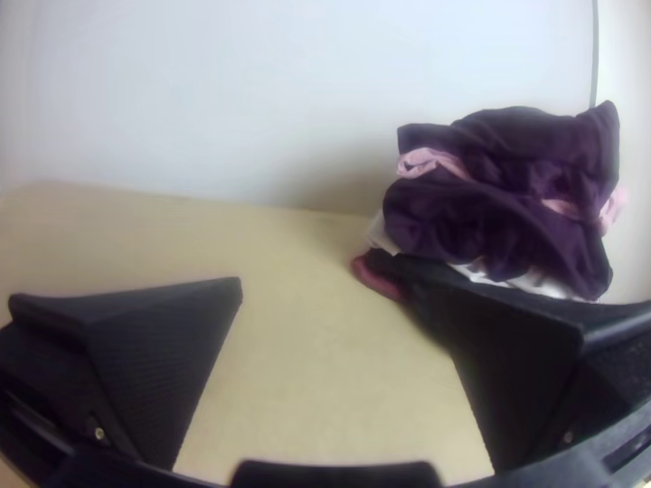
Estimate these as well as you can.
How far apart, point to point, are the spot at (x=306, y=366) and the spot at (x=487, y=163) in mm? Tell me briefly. That's roughly 262 millimetres.
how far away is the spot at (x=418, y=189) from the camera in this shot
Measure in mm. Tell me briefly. Its depth is about 310 millimetres.
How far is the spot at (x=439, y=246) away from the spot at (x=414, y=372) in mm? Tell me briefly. 135 millimetres
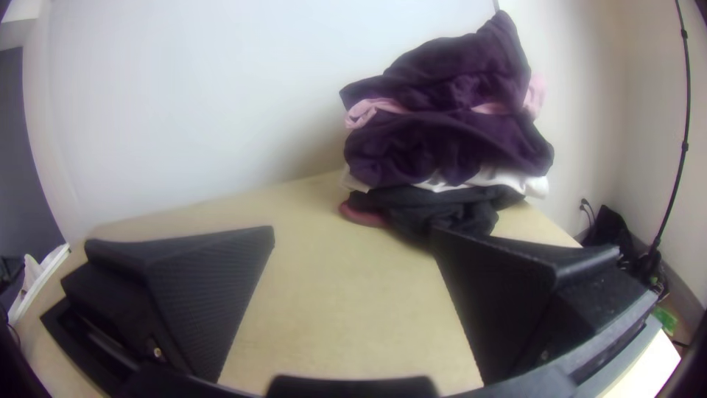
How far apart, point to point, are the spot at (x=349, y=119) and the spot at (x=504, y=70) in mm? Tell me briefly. That's roughly 213 millimetres.
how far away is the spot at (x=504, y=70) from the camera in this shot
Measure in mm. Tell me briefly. Its depth is about 247 millimetres.
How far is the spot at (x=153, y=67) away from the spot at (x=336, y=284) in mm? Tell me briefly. 764 millimetres
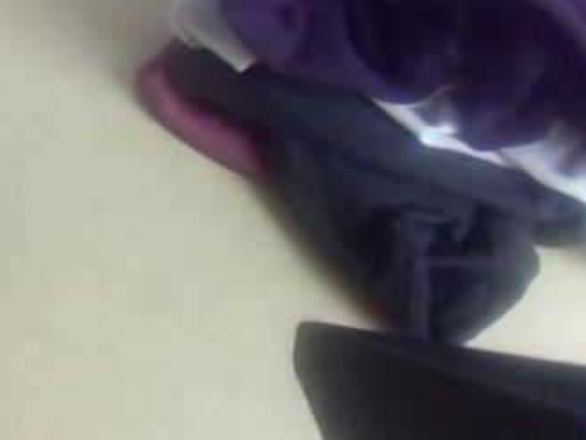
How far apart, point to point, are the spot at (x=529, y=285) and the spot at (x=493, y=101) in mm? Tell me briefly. That's roughly 102 millimetres.
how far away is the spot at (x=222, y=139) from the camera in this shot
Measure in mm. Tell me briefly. Its depth is about 305 millimetres.
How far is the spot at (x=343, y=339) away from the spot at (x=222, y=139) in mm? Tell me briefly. 219 millimetres
